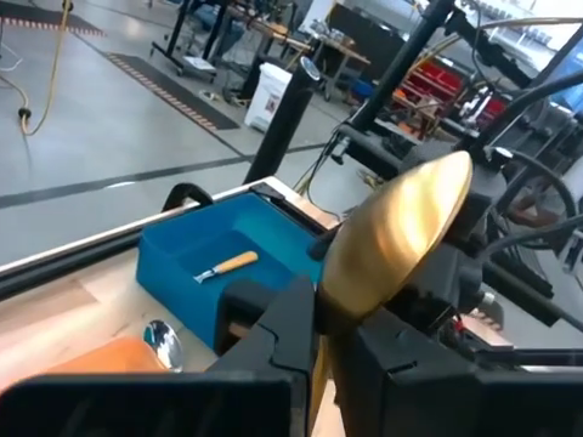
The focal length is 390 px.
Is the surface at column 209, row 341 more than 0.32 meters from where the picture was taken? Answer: yes
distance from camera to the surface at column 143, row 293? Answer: 0.458 meters
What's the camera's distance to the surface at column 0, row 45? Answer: 2.826 meters
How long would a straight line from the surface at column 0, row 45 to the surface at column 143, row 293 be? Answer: 3.363 meters
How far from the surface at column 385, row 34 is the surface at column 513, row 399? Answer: 5.786 meters
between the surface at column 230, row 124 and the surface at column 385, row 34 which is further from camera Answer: the surface at column 385, row 34
